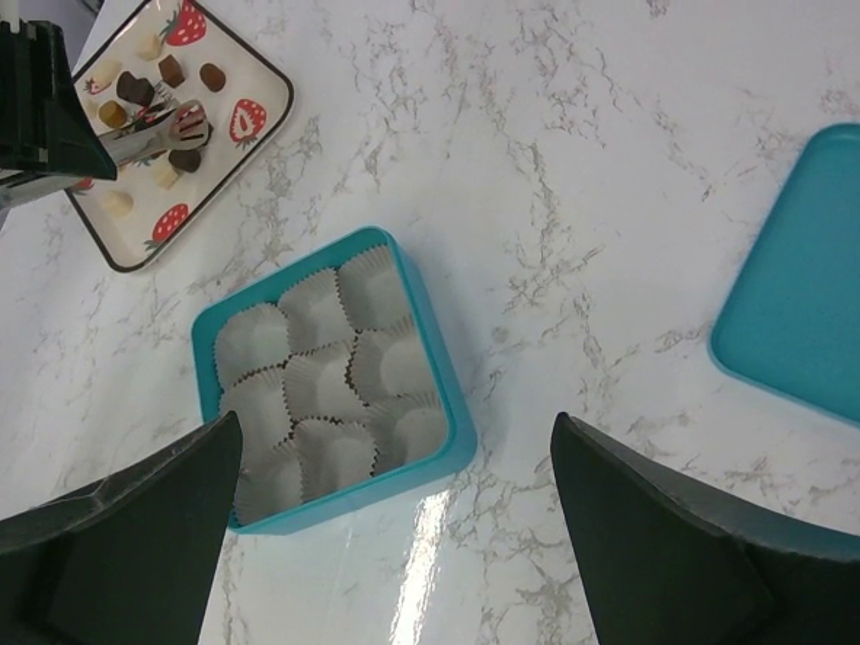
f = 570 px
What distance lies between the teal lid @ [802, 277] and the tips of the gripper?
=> 13.2 inches
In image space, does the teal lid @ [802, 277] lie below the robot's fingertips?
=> no
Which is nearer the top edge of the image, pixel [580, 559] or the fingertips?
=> the fingertips
